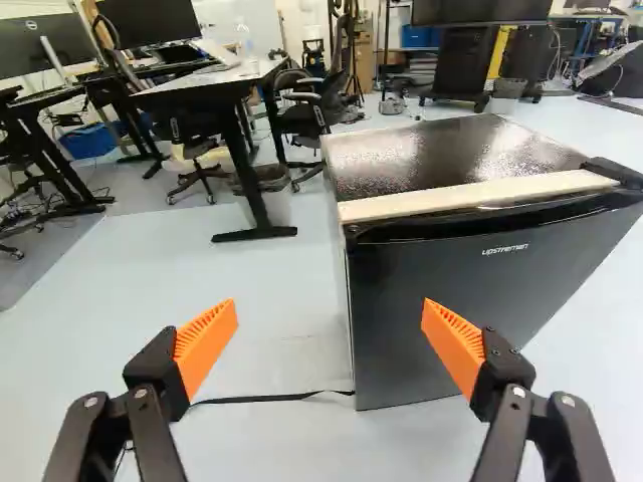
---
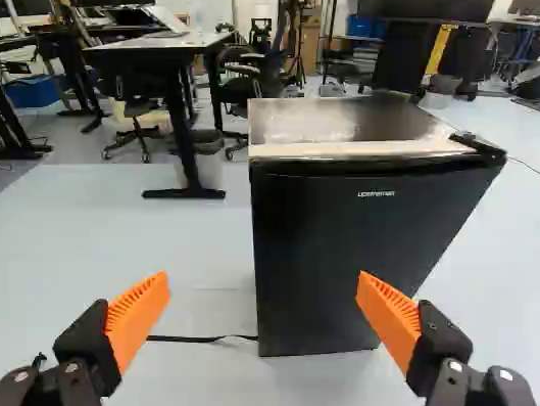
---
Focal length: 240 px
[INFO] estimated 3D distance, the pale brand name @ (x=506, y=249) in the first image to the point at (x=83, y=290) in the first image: 2004 millimeters
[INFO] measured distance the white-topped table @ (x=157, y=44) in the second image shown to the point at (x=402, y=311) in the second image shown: 1171 millimeters
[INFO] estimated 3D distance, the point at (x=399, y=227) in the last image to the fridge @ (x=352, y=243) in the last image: 101 millimeters
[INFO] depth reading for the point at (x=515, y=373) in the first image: 111 millimeters
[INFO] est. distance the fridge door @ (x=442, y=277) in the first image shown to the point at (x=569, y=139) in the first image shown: 3279 millimeters
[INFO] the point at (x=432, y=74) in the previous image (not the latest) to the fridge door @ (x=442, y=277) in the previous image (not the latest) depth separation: 3574 millimeters
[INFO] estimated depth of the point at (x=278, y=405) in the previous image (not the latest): 860 millimeters
